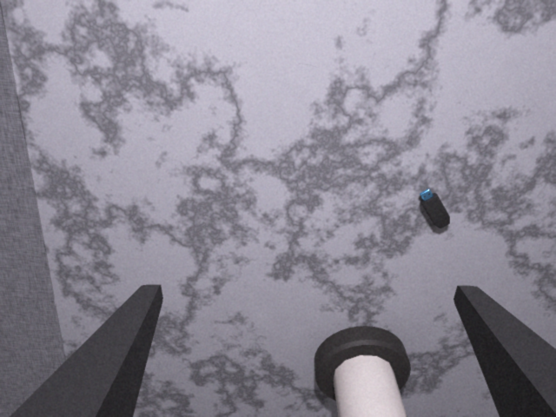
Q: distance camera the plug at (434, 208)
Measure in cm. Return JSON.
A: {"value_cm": 32.9}
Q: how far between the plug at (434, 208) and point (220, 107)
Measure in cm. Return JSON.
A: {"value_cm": 17.8}
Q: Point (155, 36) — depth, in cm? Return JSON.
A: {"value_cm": 27.3}
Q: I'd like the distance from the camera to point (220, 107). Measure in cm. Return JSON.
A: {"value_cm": 29.6}
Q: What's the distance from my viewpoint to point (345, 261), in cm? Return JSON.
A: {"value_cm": 36.1}
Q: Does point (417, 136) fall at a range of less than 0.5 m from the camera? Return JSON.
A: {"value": true}
